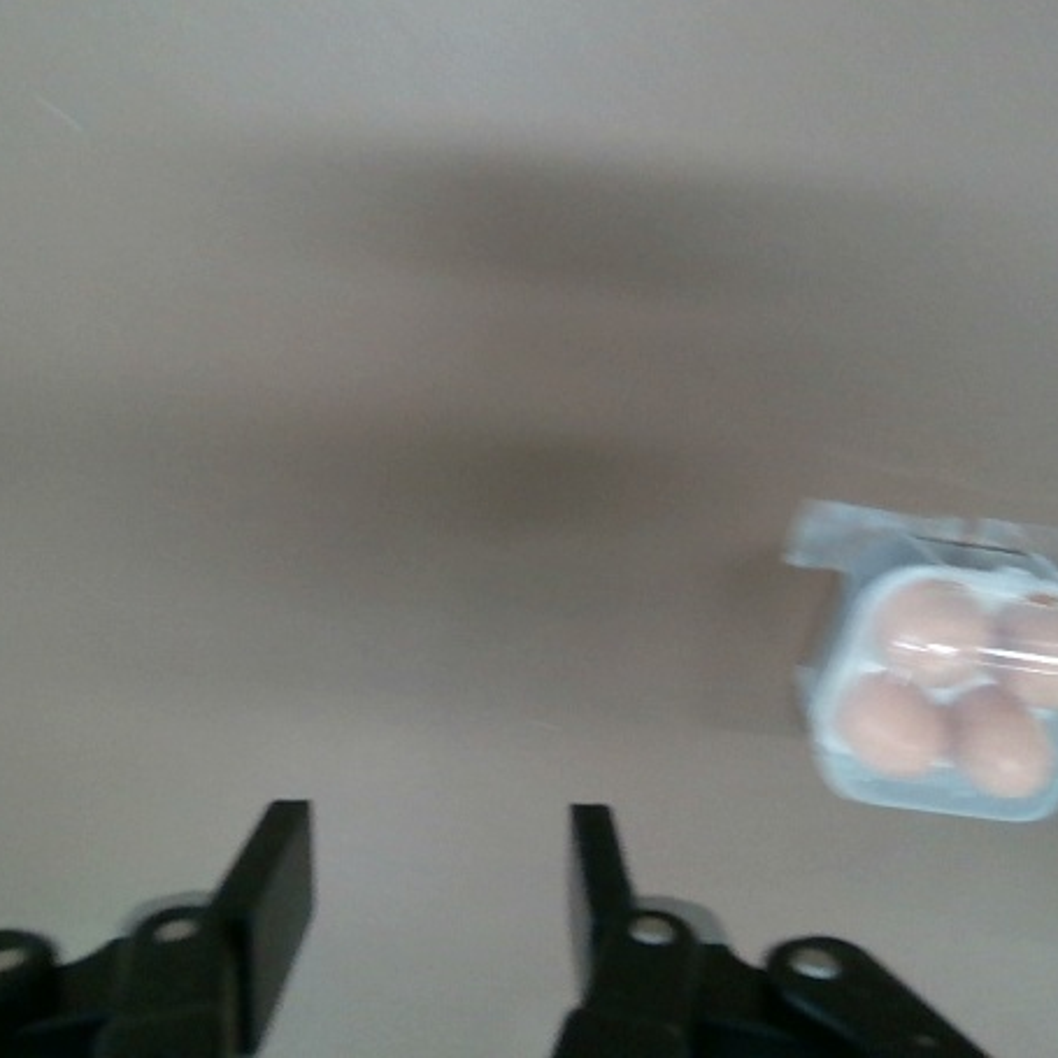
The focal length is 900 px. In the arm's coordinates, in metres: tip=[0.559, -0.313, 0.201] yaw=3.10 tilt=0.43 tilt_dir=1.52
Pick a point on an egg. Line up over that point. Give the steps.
Egg: at (889, 721)
Spot straight below the gripper: (468, 402)
Gap right in the image ~ 0.166 m
Gap up in the image ~ -0.118 m
Image right, in the arm's axes = (cos(yaw), sin(yaw)) = (cos(3.10), sin(3.10)) = (-0.999, 0.042)
Image up, in the arm's axes = (-sin(yaw), cos(yaw)) = (-0.042, -0.999)
Move = gap right * image right + gap up * image up = 0.166 * (-0.999, 0.042) + (-0.118) * (-0.042, -0.999) = (-0.161, 0.125) m
New position = tip + move = (0.559, -0.313) + (-0.161, 0.125) = (0.398, -0.188) m
Length of the move = sqrt((-0.161)**2 + 0.125**2) = 0.204 m
Lined up already (within 0.02 m)? 0.204 >= 0.02, so no
